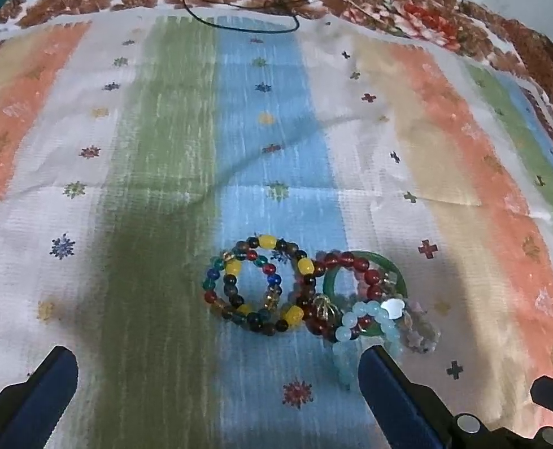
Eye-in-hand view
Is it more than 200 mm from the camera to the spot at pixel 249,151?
Yes
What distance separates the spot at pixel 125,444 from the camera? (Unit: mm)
177 mm
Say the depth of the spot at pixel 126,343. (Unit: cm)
21.9 cm
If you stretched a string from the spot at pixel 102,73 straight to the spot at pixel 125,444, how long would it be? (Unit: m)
0.432 m
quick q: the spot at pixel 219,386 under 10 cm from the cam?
No
